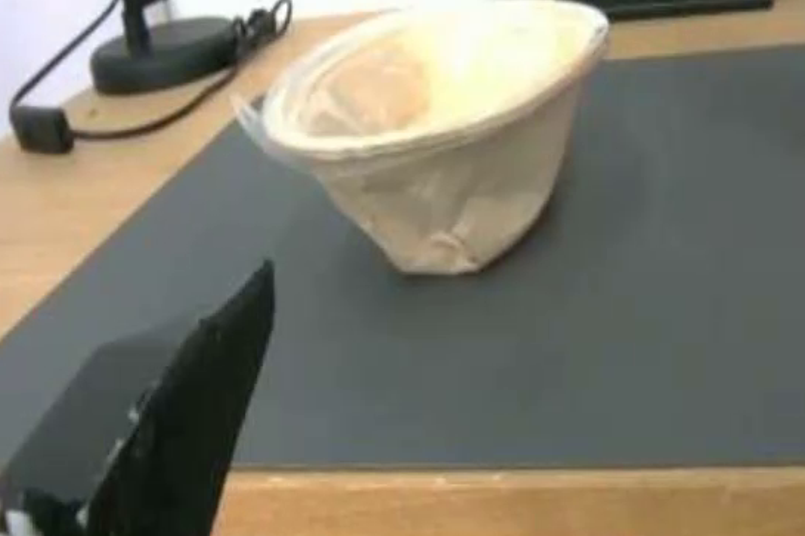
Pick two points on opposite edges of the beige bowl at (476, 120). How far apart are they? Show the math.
Physical span: about 13.1 cm
Opposite edges: (367, 22), (552, 188)
Span in the image = sqrt((552 - 367)^2 + (188 - 22)^2) = 249 px
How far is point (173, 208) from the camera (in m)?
0.436
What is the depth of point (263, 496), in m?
0.252
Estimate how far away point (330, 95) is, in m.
0.351
